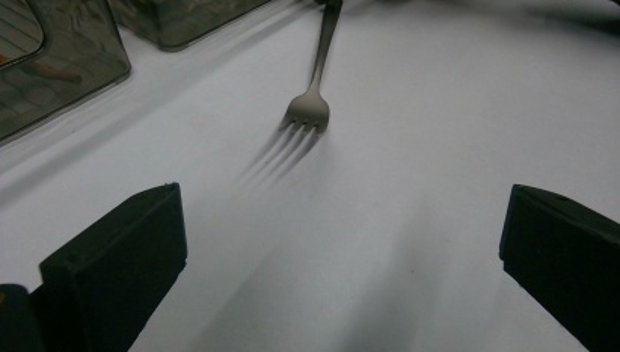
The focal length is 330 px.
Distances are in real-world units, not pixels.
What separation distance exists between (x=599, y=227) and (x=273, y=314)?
97 millimetres

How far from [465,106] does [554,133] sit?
5.5cm

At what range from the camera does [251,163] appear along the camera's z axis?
0.16m

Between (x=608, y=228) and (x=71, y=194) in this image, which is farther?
(x=71, y=194)

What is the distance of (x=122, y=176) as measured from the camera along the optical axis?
0.483ft

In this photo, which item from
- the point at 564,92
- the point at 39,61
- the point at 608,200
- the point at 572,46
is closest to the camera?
the point at 39,61

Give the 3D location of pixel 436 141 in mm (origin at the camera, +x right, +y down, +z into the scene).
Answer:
(71, -19, 181)

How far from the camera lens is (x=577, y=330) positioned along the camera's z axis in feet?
0.21

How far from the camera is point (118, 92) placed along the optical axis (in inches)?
7.05

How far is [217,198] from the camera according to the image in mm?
145

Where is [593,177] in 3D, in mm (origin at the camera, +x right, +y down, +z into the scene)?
(156, 1, 177)

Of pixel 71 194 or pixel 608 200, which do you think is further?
pixel 608 200

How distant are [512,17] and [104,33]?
0.32 m

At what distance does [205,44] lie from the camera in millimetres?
214

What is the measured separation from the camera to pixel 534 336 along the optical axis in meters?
0.12

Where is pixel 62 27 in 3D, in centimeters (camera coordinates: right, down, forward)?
(-11.1, -6.6, 14.6)

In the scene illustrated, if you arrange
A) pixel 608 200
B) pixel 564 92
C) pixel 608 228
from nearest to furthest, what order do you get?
pixel 608 228
pixel 608 200
pixel 564 92

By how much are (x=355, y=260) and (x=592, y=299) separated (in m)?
0.08

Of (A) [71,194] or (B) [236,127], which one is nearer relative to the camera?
(A) [71,194]

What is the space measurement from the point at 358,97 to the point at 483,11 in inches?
7.30

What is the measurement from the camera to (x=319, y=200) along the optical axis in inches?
5.91

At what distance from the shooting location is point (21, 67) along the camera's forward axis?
0.14 m

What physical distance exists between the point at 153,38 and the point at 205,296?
0.542 ft
